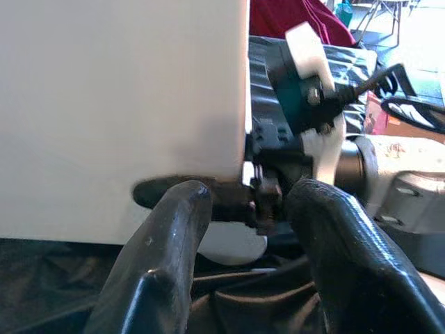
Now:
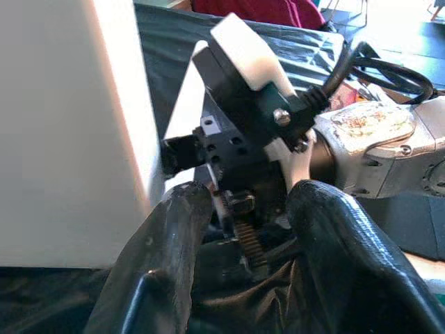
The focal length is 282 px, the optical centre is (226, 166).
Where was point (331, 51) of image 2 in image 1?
[364, 67]
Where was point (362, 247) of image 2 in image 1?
on the gripper
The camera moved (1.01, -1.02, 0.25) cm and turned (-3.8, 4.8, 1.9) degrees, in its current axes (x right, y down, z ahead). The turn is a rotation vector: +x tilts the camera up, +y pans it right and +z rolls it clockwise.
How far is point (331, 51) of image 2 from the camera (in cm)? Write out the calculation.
Match in image 1: (364, 67)
Lens distortion: small
With the camera's turn undone = (364, 67) rotated by (3.8, -4.8, -1.9) degrees = (335, 45)
Parallax in y = 45 - 51 = -6 px, too small to triangulate
Estimated depth ≈ 46.1 cm
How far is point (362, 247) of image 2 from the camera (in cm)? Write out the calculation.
Match in image 1: it moves with the camera, so can't triangulate
Estimated depth ≈ 6.1 cm
